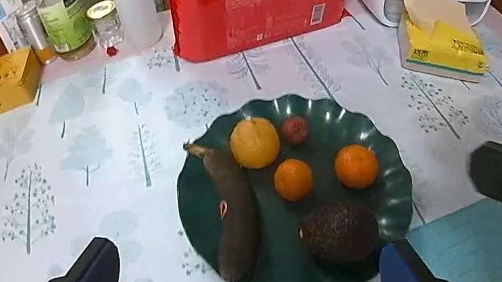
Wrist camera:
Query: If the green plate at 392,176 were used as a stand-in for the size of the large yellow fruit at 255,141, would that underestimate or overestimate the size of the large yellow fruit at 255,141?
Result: overestimate
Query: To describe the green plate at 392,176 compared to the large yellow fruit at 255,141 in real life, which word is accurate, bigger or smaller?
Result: bigger
